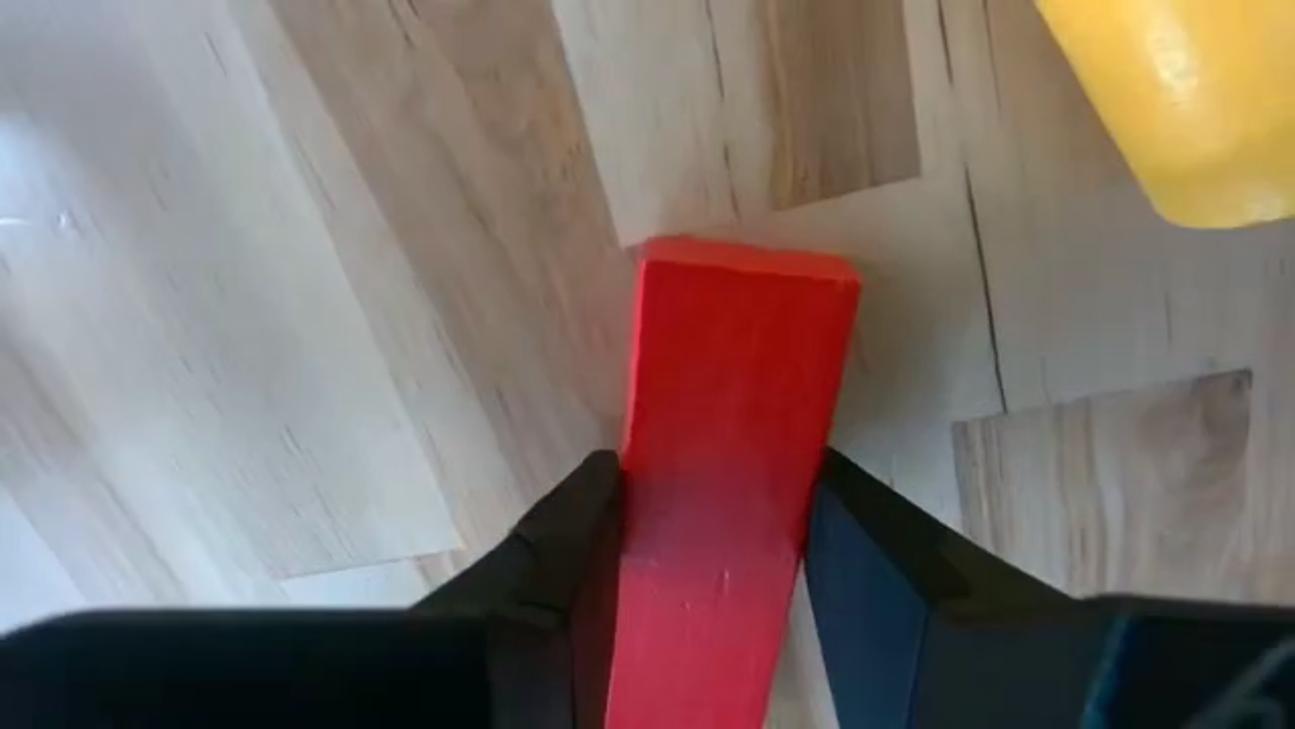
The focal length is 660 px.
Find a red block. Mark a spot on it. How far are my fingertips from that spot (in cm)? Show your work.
Where the fingertips would meet: pixel (712, 485), depth ≈ 11.0 cm
Red block: pixel (743, 322), depth ≈ 8.5 cm
Forward = object depth - fingertip depth = 8.5 - 11.0 = -2.5 cm
Right of the fingertips ≈ 0.2 cm
Down from the fingertips ≈ -2.5 cm
Straight-line distance = sqrt(forward^2 + right^2 + down^2) = sqrt((-2.5)^2 + 0.2^2 + (-2.5)^2) = 3.5 cm
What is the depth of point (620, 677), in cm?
10.8
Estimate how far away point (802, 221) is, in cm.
9.5
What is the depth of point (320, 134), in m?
0.09
